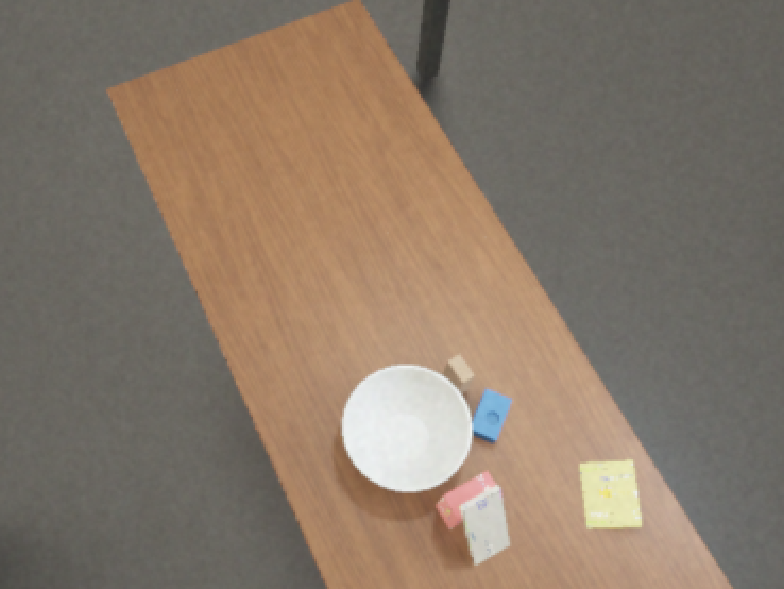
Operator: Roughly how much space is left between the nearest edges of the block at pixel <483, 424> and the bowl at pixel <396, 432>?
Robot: roughly 0.020 meters
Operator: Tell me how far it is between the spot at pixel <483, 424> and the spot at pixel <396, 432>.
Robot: roughly 0.138 meters
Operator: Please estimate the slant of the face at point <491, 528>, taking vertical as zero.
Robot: roughly 30 degrees
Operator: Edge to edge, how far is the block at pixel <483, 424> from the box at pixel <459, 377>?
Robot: roughly 0.025 meters
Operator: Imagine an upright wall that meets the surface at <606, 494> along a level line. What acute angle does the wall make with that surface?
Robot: roughly 75 degrees
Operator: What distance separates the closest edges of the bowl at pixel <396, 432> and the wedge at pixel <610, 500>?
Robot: roughly 0.195 meters
